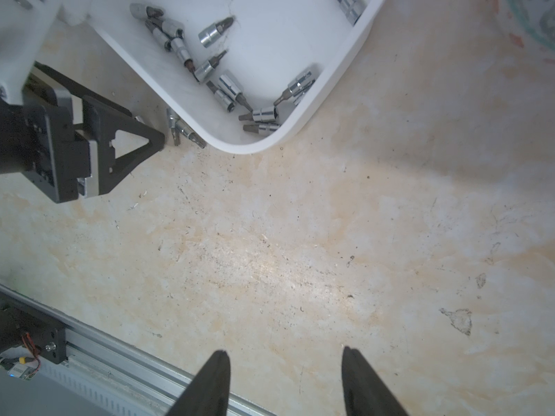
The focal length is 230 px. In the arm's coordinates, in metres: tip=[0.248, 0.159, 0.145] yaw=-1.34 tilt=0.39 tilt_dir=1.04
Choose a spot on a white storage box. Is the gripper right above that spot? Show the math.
White storage box: at (282, 36)
Where the gripper would land: (329, 248)
Gap right in the image ~ -0.045 m
Gap up in the image ~ 0.172 m
Image right, in the arm's axes = (cos(yaw), sin(yaw)) = (cos(-1.34), sin(-1.34)) = (0.229, -0.973)
Image up, in the arm's axes = (-sin(yaw), cos(yaw)) = (0.973, 0.229)
Move = gap right * image right + gap up * image up = -0.045 * (0.229, -0.973) + 0.172 * (0.973, 0.229) = (0.157, 0.083) m
Goal = tip + move = (0.248, 0.159) + (0.157, 0.083) = (0.405, 0.242) m
Length of the move = sqrt(0.157**2 + 0.083**2) = 0.178 m
Lined up (within 0.02 m)? 0.178 >= 0.02, so no
